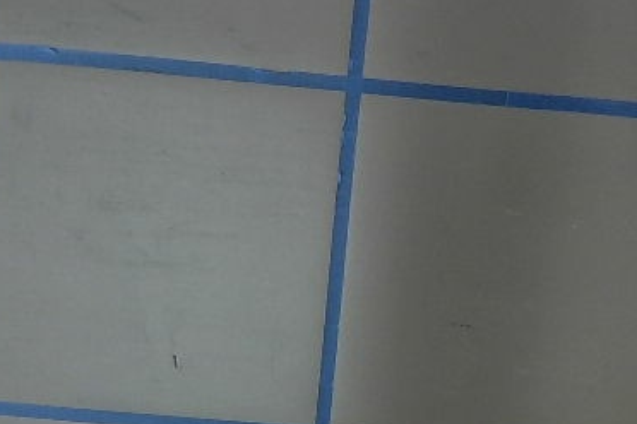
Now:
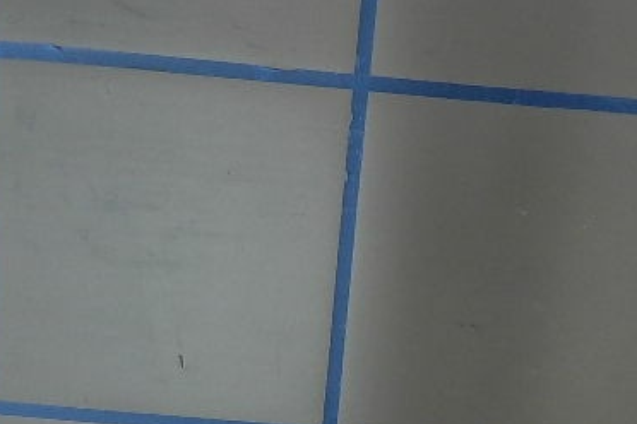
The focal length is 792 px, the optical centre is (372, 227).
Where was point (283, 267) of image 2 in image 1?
[277, 267]
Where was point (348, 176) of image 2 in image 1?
[341, 178]
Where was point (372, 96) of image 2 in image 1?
[364, 98]
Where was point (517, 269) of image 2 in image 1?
[509, 269]
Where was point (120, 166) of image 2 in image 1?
[115, 167]
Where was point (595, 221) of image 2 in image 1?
[585, 222]
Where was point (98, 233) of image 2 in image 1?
[93, 233]
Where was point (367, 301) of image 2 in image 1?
[360, 301]
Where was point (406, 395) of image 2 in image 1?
[399, 395]
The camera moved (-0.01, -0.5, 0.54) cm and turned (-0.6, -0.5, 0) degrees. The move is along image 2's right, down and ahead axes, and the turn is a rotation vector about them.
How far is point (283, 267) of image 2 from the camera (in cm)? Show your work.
Same point in image 1: (277, 267)
Lens distortion: small
With the camera's turn undone = (277, 267) rotated by (0.6, 0.5, 0) degrees = (284, 259)
Disparity in y = 259 - 267 = -8 px, too small to triangulate
Estimated depth ≈ 51.6 cm
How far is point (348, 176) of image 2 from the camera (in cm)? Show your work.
Same point in image 1: (341, 178)
Lens distortion: small
With the camera's turn undone = (341, 178) rotated by (0.6, 0.5, 0) degrees = (348, 170)
Disparity in y = 170 - 176 = -6 px, too small to triangulate
Estimated depth ≈ 50.5 cm
